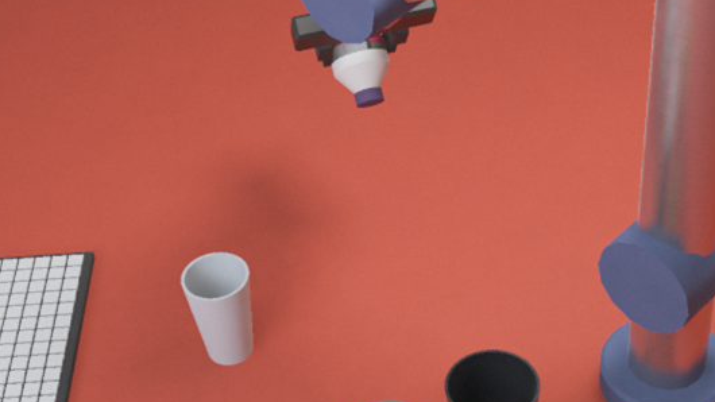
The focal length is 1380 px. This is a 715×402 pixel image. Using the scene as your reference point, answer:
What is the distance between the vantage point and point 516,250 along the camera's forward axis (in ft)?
5.075

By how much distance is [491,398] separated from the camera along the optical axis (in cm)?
132.9

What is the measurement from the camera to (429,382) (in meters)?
1.413

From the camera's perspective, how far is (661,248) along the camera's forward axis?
120.7cm

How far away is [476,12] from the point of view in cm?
189.9

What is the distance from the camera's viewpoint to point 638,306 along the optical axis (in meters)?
1.258

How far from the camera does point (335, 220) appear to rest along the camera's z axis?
1609 millimetres

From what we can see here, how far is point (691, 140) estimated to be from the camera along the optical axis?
1.127 m

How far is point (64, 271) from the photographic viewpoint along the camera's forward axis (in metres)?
1.563
